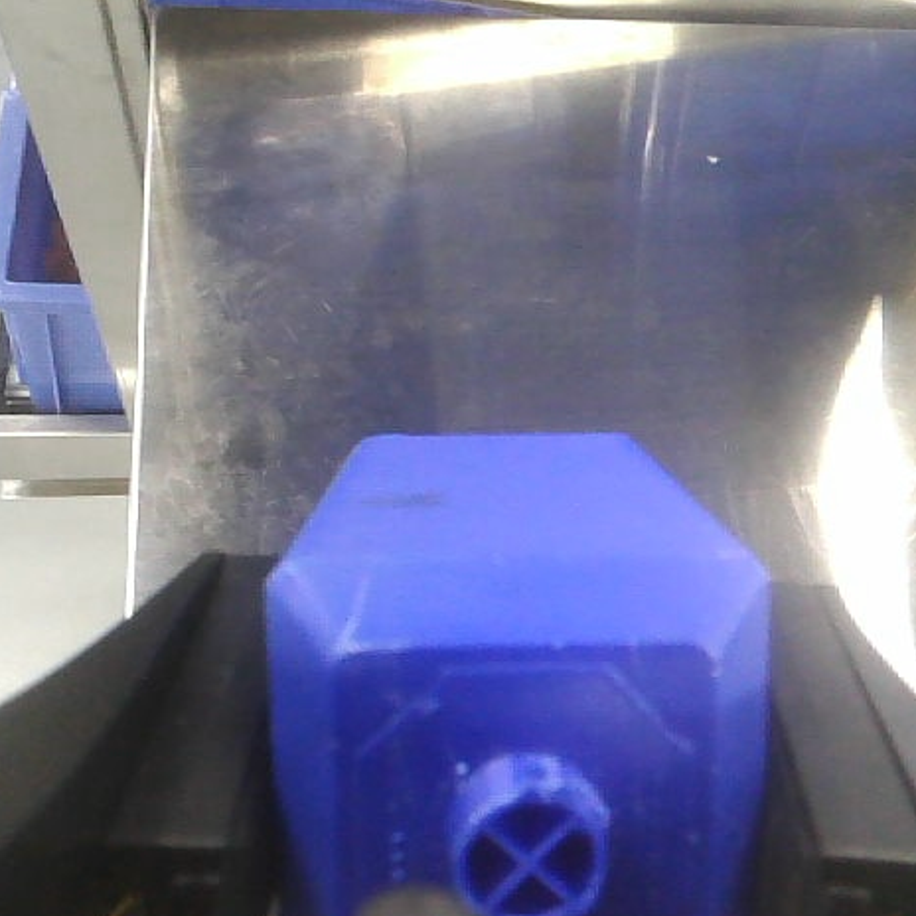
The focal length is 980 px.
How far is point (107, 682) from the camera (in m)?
0.084
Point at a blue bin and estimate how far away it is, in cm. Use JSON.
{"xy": [30, 283], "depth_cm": 75.8}
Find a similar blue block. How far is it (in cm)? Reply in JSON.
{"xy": [522, 630], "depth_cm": 7.8}
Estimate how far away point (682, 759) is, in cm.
7.9
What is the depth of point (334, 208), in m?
0.412
